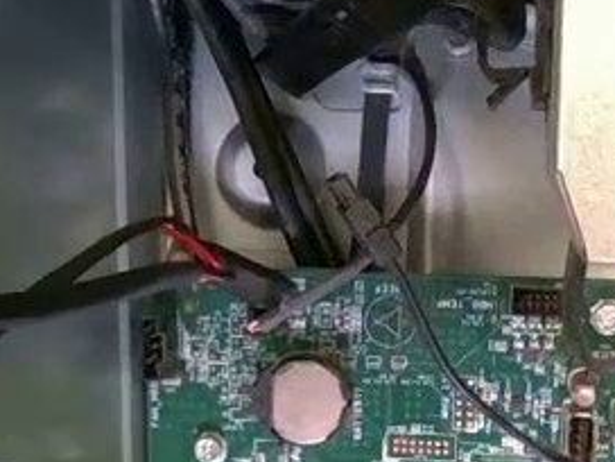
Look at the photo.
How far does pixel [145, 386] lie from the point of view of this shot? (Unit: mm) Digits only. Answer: 225
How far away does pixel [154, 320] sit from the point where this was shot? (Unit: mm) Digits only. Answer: 221
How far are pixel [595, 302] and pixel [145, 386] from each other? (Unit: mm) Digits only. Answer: 112
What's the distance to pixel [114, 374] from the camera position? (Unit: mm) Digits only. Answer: 215
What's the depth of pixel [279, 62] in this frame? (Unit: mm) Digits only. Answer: 218
